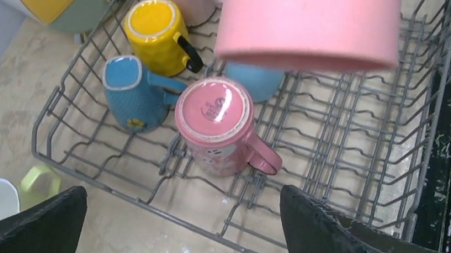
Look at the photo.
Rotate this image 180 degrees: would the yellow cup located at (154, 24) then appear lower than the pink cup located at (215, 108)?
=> Yes
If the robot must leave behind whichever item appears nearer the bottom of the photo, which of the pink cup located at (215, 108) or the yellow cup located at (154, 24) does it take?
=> The yellow cup
